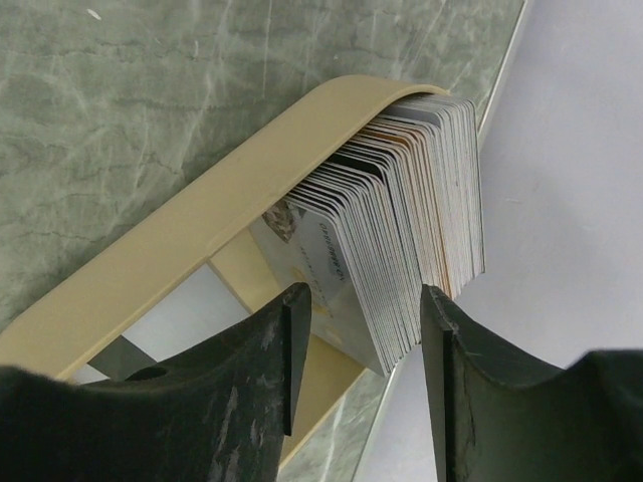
Relative to the gripper, the tan tray at 189,226 is on the left.
Along the tool axis, the credit cards at 400,242 sits beyond the tool tip by 1.0 cm.
Centering the tool tip on the credit cards at 400,242 calls for a sideways translation of 1.2 cm to the right.
